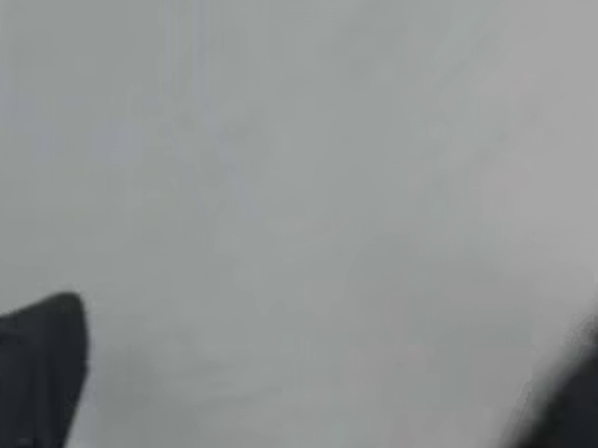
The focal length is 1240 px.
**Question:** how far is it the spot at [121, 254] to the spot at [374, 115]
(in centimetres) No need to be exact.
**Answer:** Estimated: 5 centimetres.

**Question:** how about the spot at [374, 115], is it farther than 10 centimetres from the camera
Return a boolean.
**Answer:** True

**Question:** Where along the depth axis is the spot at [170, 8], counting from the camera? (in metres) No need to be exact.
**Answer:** Estimated at 0.21 metres.

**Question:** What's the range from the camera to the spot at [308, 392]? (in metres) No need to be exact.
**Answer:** Approximately 0.20 metres.

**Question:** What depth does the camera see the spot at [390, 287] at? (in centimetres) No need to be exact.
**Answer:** 21 centimetres or so.

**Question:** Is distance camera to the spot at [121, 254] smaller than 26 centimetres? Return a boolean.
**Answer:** True

